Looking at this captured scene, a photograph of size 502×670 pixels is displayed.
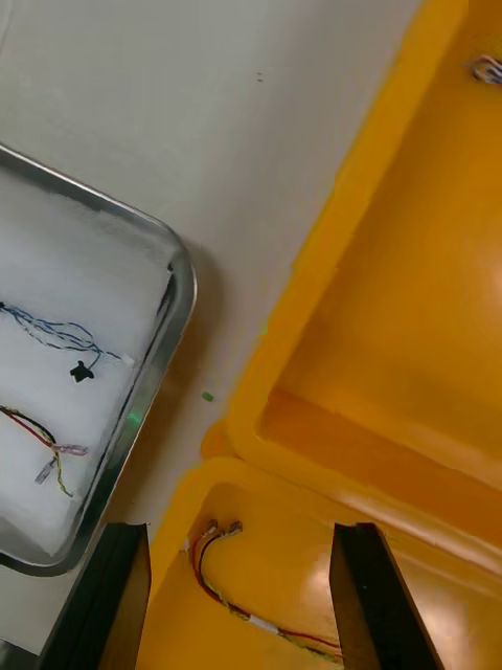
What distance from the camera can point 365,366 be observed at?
25.5 cm

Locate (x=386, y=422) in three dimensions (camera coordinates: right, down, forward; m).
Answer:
(0.092, 0.056, 0.263)

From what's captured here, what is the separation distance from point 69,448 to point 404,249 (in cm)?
25.0

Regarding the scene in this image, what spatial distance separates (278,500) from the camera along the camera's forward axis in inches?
8.25

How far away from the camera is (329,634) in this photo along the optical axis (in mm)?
306

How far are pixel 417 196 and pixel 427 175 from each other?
0.012m

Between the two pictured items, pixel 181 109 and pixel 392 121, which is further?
pixel 181 109

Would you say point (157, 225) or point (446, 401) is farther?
point (446, 401)

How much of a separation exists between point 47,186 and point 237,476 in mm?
180

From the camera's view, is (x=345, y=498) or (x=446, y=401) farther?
(x=446, y=401)

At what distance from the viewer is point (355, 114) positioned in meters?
0.226

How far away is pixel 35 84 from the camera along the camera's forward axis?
0.234 metres

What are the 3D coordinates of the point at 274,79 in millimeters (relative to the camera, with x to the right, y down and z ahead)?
(18, -140, 225)

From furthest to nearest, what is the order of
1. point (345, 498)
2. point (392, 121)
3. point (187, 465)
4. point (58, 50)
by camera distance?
point (187, 465), point (58, 50), point (345, 498), point (392, 121)

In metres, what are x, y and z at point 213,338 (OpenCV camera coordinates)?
(-0.018, 0.003, 0.263)

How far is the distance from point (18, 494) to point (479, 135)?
1.222 feet

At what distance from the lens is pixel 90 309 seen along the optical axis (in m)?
0.257

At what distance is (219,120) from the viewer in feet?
0.761

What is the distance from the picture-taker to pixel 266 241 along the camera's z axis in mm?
246

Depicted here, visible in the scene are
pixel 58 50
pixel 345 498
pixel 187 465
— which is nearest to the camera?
pixel 345 498

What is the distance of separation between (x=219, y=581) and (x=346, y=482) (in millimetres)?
161

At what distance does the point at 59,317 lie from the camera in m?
0.260

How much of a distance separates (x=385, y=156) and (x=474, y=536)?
189 mm
